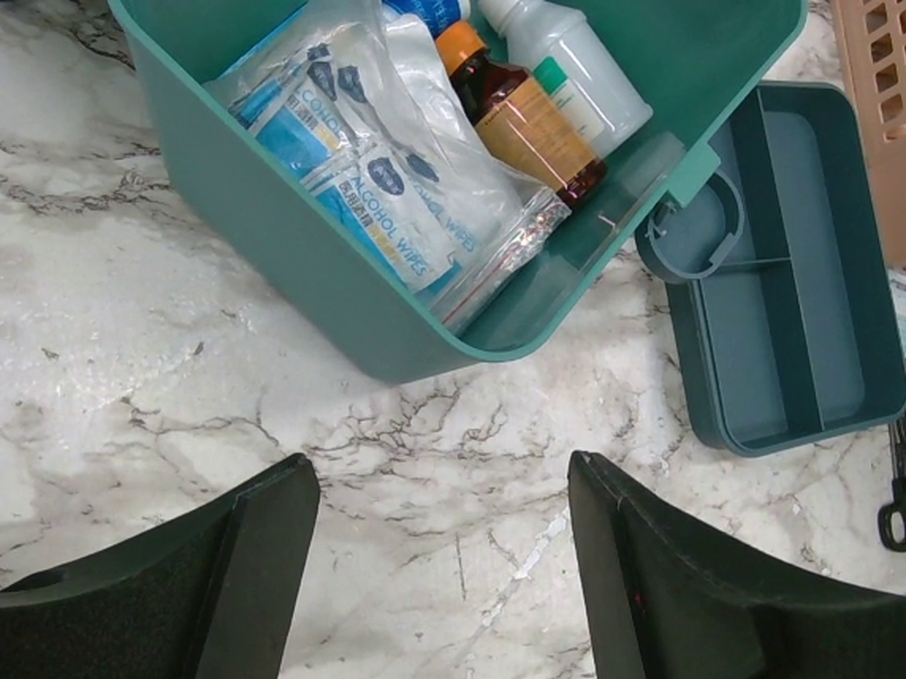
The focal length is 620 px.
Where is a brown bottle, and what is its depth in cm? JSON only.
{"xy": [523, 130], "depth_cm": 28.5}
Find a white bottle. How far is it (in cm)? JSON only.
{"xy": [551, 38], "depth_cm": 29.5}
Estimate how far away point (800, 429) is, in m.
0.373
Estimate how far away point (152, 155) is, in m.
0.267
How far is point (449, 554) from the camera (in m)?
0.299
